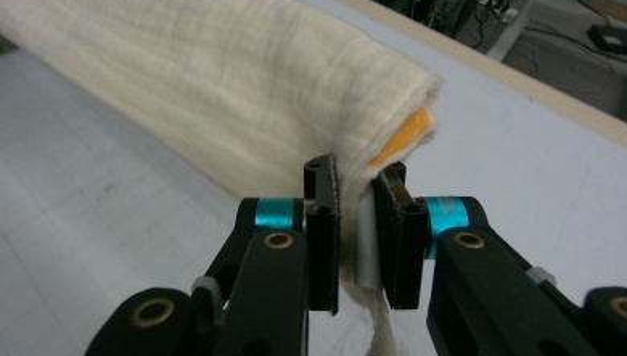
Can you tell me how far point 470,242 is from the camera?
70mm

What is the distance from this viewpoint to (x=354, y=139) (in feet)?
0.33

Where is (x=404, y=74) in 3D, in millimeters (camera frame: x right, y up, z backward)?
(27, 31, -105)

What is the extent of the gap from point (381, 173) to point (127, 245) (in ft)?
0.63

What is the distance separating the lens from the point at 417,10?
1.56 m

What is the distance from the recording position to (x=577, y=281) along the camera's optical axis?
231 mm

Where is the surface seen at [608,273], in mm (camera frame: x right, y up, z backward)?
(201, -65, -236)

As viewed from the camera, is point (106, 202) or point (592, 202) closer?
point (106, 202)

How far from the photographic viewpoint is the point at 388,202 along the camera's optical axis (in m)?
0.09

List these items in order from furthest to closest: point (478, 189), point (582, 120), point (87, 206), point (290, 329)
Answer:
point (582, 120), point (478, 189), point (87, 206), point (290, 329)

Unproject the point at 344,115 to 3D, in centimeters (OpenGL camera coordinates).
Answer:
(1.0, 2.0, -10.9)

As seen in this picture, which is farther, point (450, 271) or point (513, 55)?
point (513, 55)

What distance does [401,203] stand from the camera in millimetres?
79

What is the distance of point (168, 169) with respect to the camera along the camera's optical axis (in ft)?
0.85

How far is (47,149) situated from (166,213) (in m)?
0.12

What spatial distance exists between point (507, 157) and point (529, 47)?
1725 millimetres

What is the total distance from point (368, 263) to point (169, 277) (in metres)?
0.16

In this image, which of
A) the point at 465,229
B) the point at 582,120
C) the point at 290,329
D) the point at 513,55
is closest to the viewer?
the point at 290,329

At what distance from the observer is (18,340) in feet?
0.61

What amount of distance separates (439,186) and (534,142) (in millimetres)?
113

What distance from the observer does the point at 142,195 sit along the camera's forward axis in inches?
9.65

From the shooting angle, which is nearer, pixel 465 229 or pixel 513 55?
pixel 465 229

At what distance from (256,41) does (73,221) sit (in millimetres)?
185
